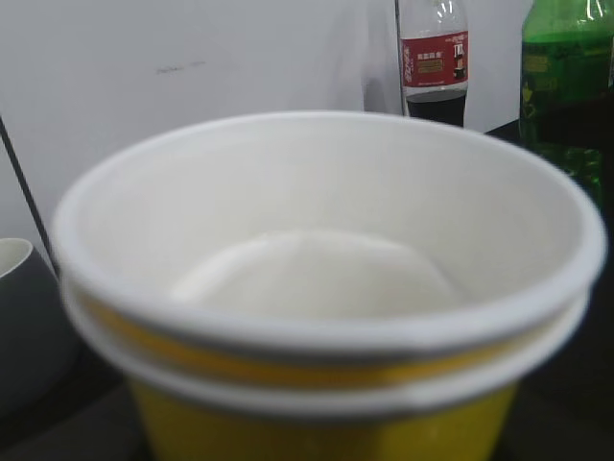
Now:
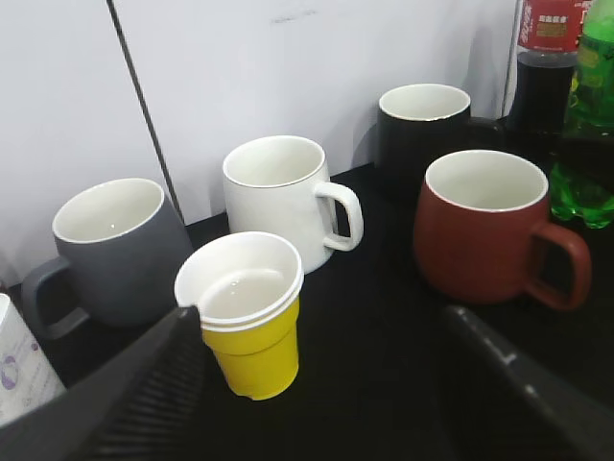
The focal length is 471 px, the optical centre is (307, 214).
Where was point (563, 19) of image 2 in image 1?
[438, 54]
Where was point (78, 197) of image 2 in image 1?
out of view
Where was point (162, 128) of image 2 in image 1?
[37, 186]
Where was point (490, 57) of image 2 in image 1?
[384, 108]
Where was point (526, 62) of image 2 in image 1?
[414, 100]
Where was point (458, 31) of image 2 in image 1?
[348, 83]
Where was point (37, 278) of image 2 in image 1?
out of view
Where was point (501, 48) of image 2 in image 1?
[392, 100]
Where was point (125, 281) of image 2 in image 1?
out of view
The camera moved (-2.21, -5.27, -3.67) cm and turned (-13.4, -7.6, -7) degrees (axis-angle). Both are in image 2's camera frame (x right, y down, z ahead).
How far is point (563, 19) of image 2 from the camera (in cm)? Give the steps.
Same point in image 1: (438, 54)
Lens distortion: small
Corrected for the turn = (438, 54) rotated by (13.4, 7.6, 7) degrees = (558, -70)
Shift in y = -70 - 19 = -89 px
Pixels from centre = -70 - 214 = -284 px
Depth = (focal length * move down - pixels from centre * move ahead) / shift = (471 * (-5.27) - (-284) * (-3.67)) / (-89) = (-2482.17 - 1042.28) / (-89) = -3524.45 / (-89) = 39.6 cm
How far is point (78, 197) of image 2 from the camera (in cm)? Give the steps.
Same point in image 1: out of view, so can't triangulate
Depth by eye ~ 35.0 cm
